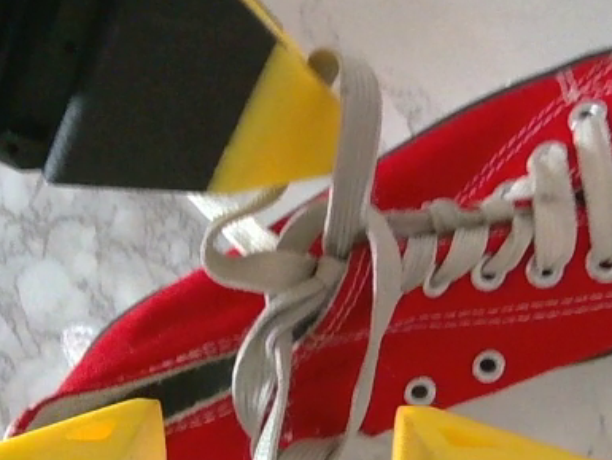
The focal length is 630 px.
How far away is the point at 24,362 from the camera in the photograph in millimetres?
231

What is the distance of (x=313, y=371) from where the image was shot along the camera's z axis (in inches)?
6.27

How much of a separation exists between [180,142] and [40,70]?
3.3 cm

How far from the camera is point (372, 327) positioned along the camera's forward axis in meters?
0.150

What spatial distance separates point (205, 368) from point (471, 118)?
0.359 feet

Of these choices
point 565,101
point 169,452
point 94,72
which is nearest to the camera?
point 94,72

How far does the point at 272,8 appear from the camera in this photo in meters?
0.251

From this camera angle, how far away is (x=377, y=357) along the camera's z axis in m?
0.166

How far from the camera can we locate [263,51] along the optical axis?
122 mm

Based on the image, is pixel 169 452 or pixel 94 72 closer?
pixel 94 72

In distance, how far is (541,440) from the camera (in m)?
0.197

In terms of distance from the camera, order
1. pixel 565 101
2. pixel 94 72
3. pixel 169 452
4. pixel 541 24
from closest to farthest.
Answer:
pixel 94 72, pixel 169 452, pixel 565 101, pixel 541 24

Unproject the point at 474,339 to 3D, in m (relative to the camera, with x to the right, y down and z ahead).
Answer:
(0.044, 0.029, 0.168)

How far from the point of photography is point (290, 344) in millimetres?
148

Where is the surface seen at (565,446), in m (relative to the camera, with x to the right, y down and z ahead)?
(0.078, 0.065, 0.195)

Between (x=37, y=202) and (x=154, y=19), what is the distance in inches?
6.09

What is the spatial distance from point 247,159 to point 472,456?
0.251 ft

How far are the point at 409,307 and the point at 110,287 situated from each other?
0.121 m

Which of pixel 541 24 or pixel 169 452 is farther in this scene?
pixel 541 24

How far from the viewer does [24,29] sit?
121 millimetres

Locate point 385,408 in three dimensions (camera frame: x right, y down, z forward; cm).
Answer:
(2.1, 4.7, 17.1)

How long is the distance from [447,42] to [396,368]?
129 mm
